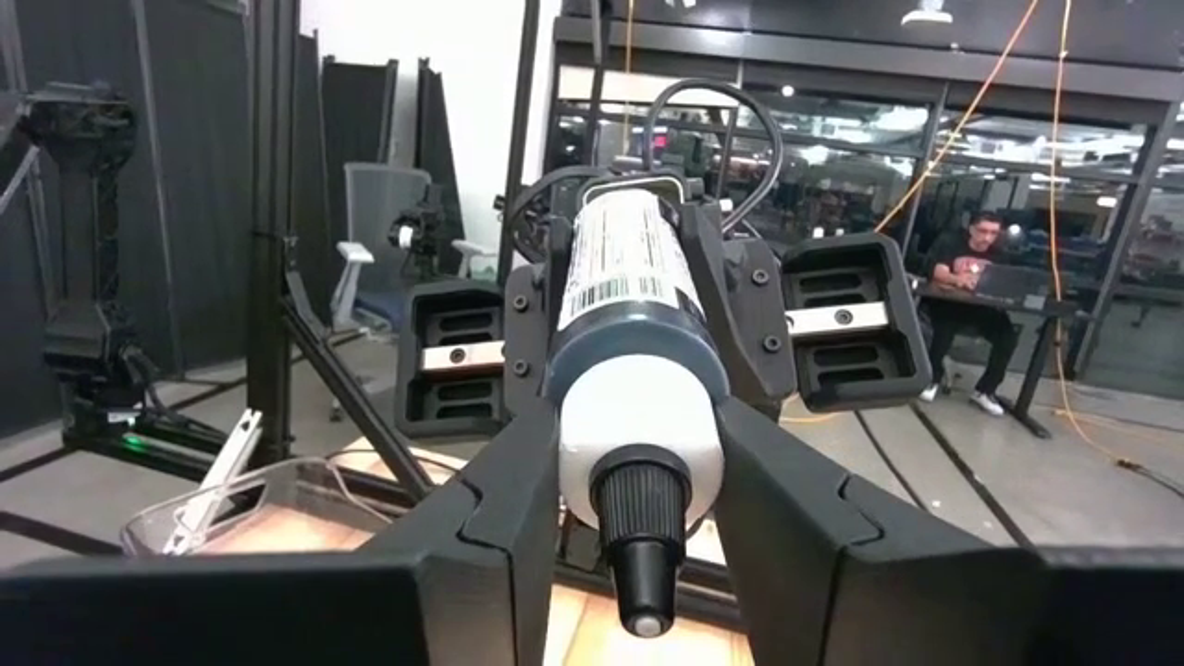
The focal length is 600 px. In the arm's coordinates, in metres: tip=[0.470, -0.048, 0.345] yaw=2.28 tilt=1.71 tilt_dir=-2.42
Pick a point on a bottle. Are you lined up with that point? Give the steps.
Bottle: at (629, 315)
Spot straight below the gripper: (647, 429)
Gap right in the picture ~ -0.006 m
Gap up in the picture ~ -0.001 m
Picture right, in the arm's axes = (cos(yaw), sin(yaw)) = (cos(2.28), sin(2.28)) = (-0.651, 0.759)
Picture up, in the arm's axes = (-sin(yaw), cos(yaw)) = (-0.759, -0.651)
Move = gap right * picture right + gap up * picture up = -0.006 * (-0.651, 0.759) + (-0.001) * (-0.759, -0.651) = (0.005, -0.004) m
Target = tip + move = (0.470, -0.048) + (0.005, -0.004) = (0.475, -0.052) m
Distance to move = sqrt(0.005**2 + (-0.004)**2) = 0.006 m
Lined up (within 0.02 m)? 0.006 < 0.02, so yes
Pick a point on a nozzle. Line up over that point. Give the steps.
Nozzle: at (644, 524)
Spot straight below the gripper: (647, 429)
Gap right in the picture ~ -0.002 m
Gap up in the picture ~ -0.029 m
Picture right, in the arm's axes = (cos(yaw), sin(yaw)) = (cos(2.28), sin(2.28)) = (-0.651, 0.759)
Picture up, in the arm's axes = (-sin(yaw), cos(yaw)) = (-0.759, -0.651)
Move = gap right * picture right + gap up * picture up = -0.002 * (-0.651, 0.759) + (-0.029) * (-0.759, -0.651) = (0.023, 0.017) m
Target = tip + move = (0.470, -0.048) + (0.023, 0.017) = (0.493, -0.031) m
Distance to move = sqrt(0.023**2 + 0.017**2) = 0.029 m
Already lined up (within 0.02 m)? 0.029 >= 0.02, so no
